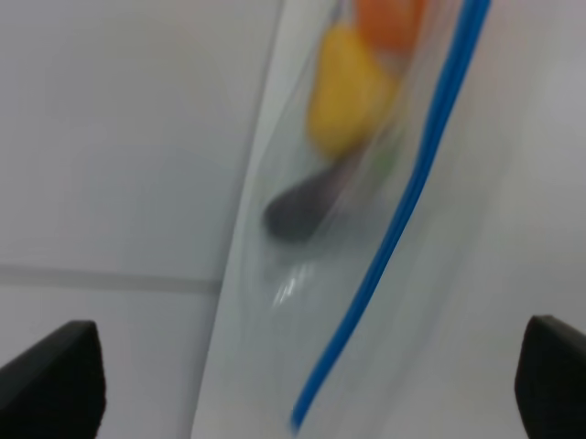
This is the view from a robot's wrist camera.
Question: Could you work out the distance between the spot at pixel [86, 68] and the spot at pixel [287, 358], in metres? Digits only.
Answer: 0.284

Question: How far does the spot at pixel [12, 249] lie from the point of view of this shot, in metres? Digits only.
Answer: 0.463

Question: If I'm looking through this camera, how far away is the spot at pixel [287, 358], in metres? Digits only.
Answer: 0.462

Question: The spot at pixel [330, 326]: less than 0.65 m from camera?
Answer: Yes

Question: how far is the spot at pixel [330, 326] from the spot at pixel [12, 249] in real life
Measure in metres. Digits only.
Answer: 0.269

Question: From the camera's point of view, is the spot at pixel [569, 129] or the spot at pixel [86, 68] farther away?
Answer: spot at pixel [86, 68]

Question: Depth estimate for the spot at pixel [188, 86], please. Measure in metres. Digits only.
Answer: 0.485

Question: Depth of the spot at pixel [135, 267] from the viewer, in metres? Digits only.
Answer: 0.517

